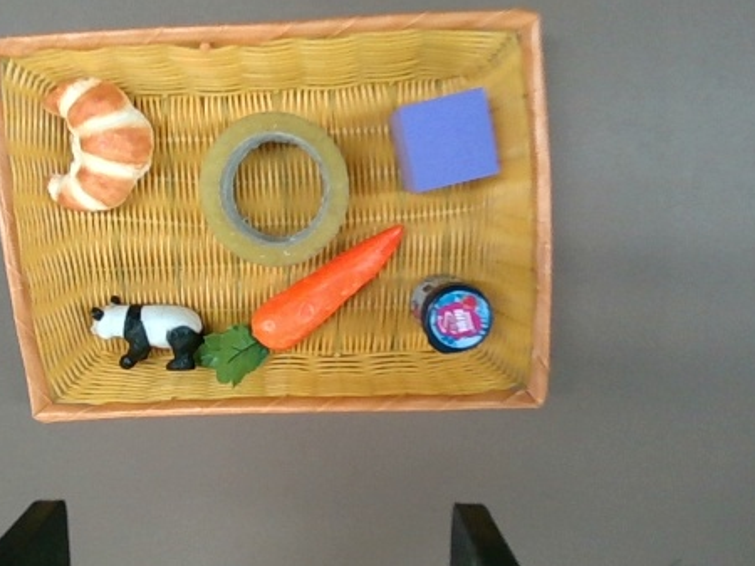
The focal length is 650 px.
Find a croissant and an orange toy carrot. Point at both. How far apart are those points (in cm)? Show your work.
Croissant: pixel (111, 130), depth ≈ 47.5 cm
Orange toy carrot: pixel (292, 313), depth ≈ 51.1 cm
Gap in the image plane ≈ 18.9 cm
Depth gap = 51.1 - 47.5 = 3.6 cm
Distance = √(gap in the image plane² + depth gap²) = √(18.9² + 3.6²) = 19.2 cm
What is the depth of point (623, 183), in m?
0.521
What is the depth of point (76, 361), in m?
0.532
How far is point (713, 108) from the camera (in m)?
0.509
